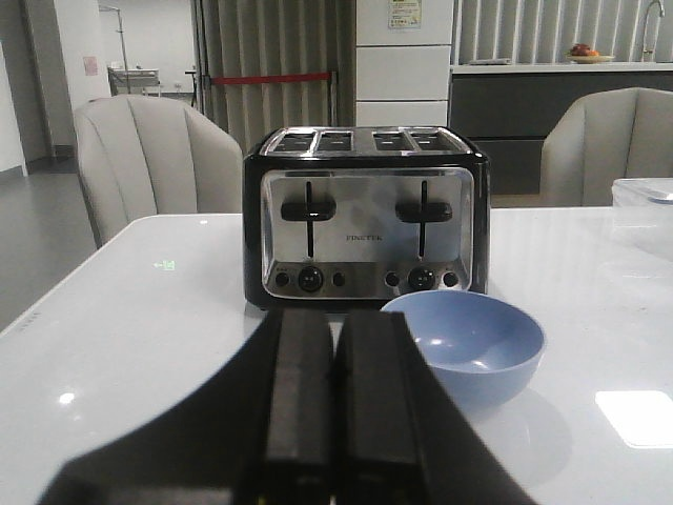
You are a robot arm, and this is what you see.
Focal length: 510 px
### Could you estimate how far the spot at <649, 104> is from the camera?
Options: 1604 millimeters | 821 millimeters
1604 millimeters

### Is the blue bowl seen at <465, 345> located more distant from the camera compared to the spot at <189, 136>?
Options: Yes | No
No

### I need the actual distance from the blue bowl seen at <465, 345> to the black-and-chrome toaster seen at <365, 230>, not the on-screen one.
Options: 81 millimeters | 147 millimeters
147 millimeters

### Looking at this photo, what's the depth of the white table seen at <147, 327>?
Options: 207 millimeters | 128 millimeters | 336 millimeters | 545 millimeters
545 millimeters

